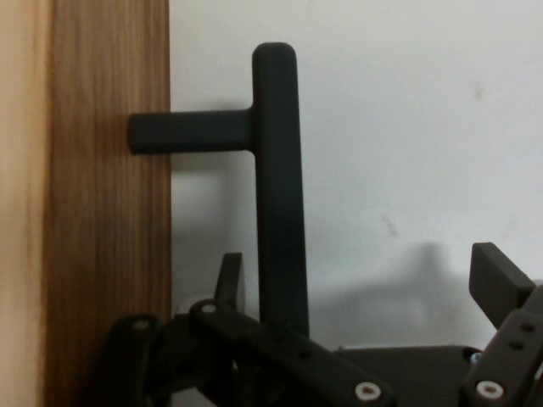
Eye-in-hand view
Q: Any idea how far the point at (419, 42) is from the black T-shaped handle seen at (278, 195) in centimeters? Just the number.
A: 10.4
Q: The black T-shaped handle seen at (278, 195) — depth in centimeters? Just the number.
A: 16.6
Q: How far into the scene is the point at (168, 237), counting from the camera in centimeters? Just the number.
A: 21.1
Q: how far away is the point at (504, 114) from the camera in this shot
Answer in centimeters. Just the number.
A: 21.2
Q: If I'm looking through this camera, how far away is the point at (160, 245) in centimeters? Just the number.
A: 20.2
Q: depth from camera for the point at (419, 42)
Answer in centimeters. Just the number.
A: 22.0
